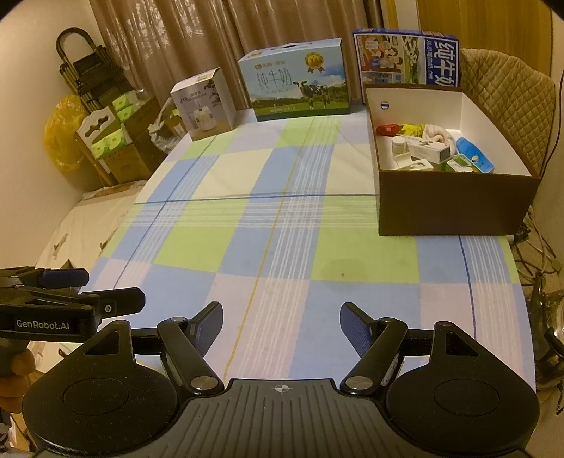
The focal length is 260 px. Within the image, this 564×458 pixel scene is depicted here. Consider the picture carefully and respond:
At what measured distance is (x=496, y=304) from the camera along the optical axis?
25.1cm

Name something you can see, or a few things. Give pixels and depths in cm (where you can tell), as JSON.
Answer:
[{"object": "white cloth", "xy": [439, 134], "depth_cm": 41.8}, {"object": "quilted chair", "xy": [508, 95]}, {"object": "blue tube", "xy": [474, 155], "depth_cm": 40.0}, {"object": "brown open box", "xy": [455, 201], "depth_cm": 28.9}, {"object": "white carton", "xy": [425, 148], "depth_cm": 40.5}, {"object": "red packet", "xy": [388, 129], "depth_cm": 51.6}]

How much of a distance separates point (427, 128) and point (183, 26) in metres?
1.649

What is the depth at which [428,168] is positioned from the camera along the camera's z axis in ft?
1.314

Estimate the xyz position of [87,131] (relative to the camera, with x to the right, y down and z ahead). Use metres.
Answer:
(-1.160, -0.675, 1.162)

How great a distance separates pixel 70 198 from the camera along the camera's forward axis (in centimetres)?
138.7

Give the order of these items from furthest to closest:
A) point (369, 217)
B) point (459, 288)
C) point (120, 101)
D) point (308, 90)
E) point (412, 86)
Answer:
1. point (120, 101)
2. point (308, 90)
3. point (412, 86)
4. point (369, 217)
5. point (459, 288)

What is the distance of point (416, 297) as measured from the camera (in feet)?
0.973

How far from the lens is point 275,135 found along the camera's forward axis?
0.642 metres

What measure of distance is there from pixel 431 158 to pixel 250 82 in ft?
1.659

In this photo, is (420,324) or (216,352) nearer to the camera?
(420,324)

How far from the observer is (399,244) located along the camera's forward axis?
35.5 cm

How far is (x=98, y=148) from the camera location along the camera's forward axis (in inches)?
42.66

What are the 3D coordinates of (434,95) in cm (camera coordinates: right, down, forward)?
(34.4, -33.4, 45.1)

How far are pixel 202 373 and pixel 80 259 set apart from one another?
1343 millimetres

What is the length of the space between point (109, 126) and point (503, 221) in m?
1.779

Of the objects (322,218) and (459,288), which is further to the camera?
(322,218)

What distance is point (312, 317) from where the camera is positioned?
1.038 feet
